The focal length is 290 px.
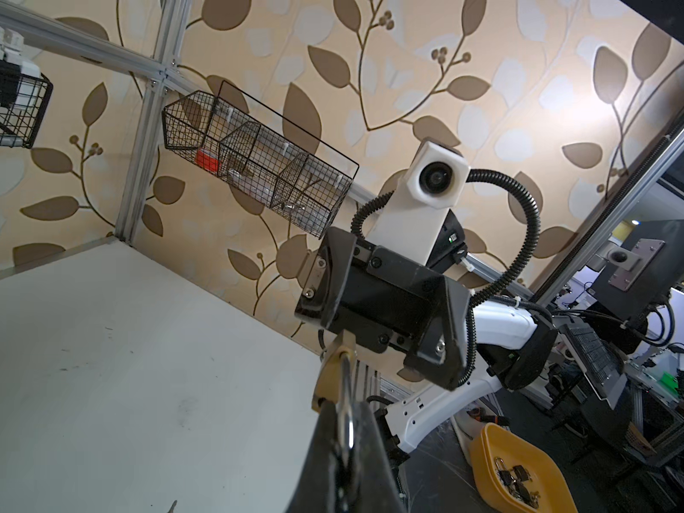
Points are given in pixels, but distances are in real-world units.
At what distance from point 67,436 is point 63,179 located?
465 mm

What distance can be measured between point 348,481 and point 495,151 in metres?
0.712

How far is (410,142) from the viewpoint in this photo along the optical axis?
65.1 cm

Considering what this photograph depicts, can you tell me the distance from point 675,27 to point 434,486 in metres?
0.966

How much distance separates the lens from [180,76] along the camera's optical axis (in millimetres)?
667

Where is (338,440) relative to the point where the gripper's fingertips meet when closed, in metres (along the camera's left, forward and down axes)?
(0.002, -0.019, -0.006)

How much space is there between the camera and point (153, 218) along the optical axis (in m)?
0.812

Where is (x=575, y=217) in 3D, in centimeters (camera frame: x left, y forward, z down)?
(-54.0, 64.9, -8.4)

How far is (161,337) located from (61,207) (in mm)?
339

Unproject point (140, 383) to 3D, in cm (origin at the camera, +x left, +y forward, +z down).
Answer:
(35.2, 50.7, 20.8)

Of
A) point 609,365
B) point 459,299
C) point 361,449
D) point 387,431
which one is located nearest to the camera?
point 361,449

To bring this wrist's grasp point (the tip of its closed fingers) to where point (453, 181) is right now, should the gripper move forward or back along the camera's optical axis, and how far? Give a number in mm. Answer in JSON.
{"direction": "forward", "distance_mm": 86}

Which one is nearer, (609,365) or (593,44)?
(593,44)

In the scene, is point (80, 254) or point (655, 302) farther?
point (80, 254)

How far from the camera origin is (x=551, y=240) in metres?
0.671

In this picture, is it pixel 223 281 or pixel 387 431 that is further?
pixel 223 281

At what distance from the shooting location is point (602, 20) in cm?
53.8

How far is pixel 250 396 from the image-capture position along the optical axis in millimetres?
587

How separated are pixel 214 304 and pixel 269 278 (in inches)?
6.14

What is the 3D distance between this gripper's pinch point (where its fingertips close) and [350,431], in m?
0.018

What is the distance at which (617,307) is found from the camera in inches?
23.43

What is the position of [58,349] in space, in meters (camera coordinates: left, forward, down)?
(0.476, 0.488, 0.146)

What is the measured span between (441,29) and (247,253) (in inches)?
26.50

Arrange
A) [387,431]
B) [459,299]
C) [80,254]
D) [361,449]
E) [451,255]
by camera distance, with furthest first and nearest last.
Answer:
1. [80,254]
2. [387,431]
3. [451,255]
4. [459,299]
5. [361,449]

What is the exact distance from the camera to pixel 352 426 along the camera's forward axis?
7.9 centimetres

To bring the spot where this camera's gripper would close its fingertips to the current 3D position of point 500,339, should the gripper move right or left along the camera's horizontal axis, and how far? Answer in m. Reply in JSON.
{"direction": "right", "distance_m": 0.228}

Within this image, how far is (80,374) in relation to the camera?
1.554 ft
